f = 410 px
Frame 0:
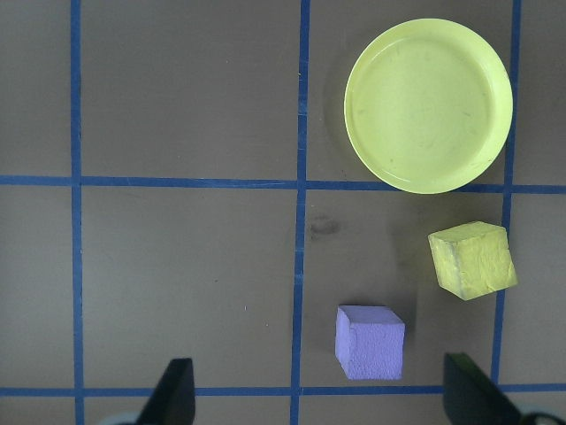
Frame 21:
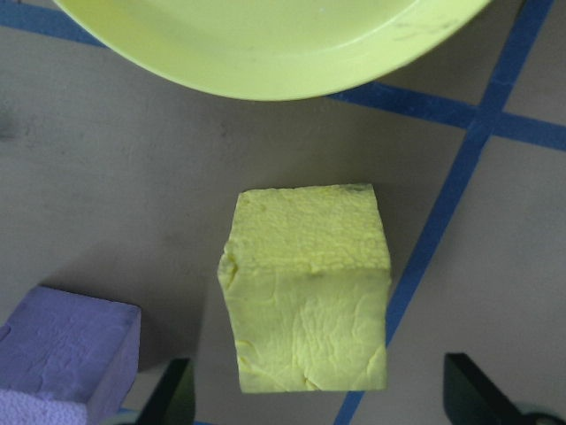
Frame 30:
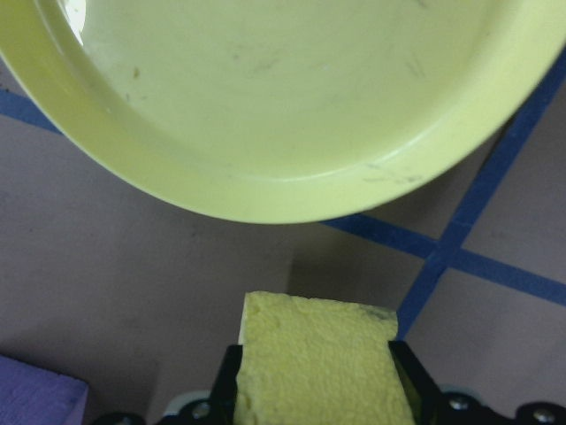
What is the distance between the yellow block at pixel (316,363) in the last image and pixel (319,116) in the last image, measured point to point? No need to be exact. 8 centimeters
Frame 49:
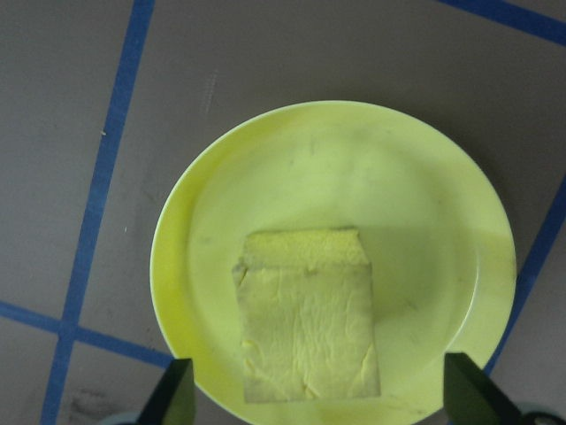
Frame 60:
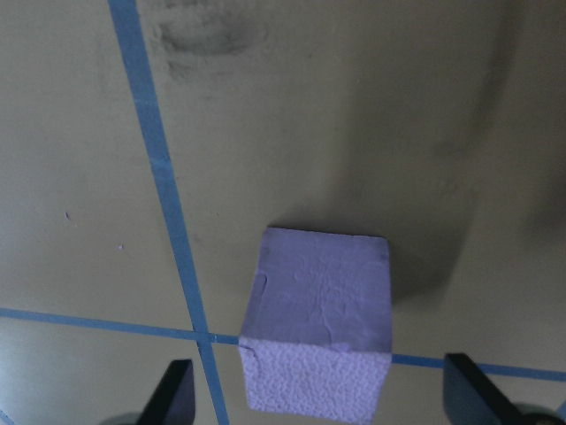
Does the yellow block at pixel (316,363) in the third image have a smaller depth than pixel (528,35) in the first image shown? Yes
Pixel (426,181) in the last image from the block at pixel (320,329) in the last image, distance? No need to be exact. 7 centimeters
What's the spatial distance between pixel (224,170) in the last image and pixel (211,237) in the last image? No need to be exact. 4 centimeters
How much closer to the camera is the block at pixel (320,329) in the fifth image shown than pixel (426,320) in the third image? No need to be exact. 4 centimeters
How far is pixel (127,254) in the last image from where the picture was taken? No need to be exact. 23 centimeters
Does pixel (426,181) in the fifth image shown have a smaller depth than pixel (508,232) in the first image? Yes
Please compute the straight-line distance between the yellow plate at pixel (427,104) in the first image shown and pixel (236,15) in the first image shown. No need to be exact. 23 centimeters
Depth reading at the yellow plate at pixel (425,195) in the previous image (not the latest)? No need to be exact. 21 centimeters
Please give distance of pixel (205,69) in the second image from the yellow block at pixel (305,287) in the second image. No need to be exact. 8 centimeters
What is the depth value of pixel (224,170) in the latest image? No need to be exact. 18 centimeters
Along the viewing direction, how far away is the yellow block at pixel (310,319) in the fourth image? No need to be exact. 17 centimeters
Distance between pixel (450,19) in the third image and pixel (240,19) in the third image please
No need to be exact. 7 centimeters
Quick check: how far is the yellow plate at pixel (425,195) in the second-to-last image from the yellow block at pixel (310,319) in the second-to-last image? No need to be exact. 9 centimeters
